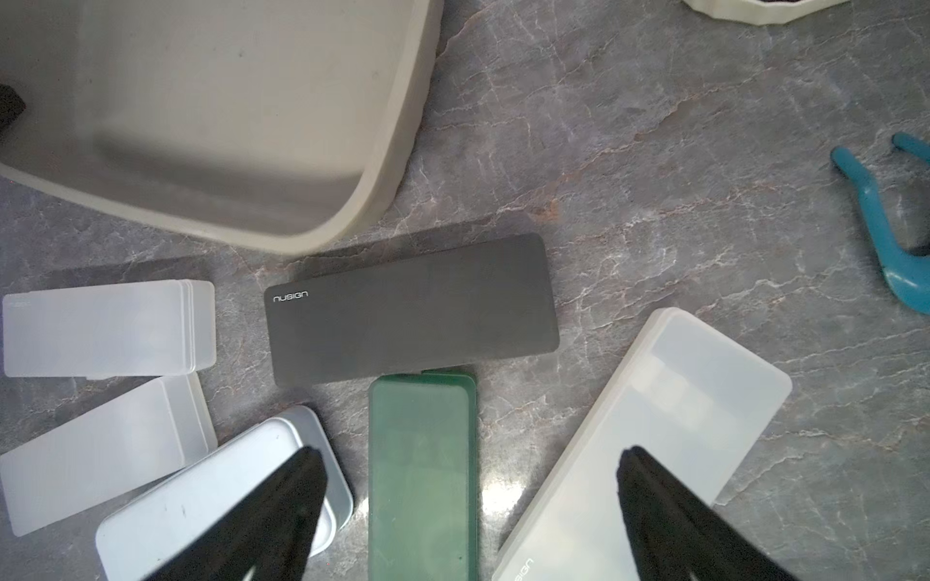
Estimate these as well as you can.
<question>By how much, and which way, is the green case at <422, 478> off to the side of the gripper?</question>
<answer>Something like 2.8 centimetres to the left.</answer>
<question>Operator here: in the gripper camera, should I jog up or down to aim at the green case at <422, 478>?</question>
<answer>The answer is down.</answer>
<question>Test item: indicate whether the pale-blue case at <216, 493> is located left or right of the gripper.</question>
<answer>Hmm, left.</answer>
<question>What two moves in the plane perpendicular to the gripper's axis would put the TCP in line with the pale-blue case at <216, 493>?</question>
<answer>Shift 17.3 centimetres to the left and 13.1 centimetres down.</answer>
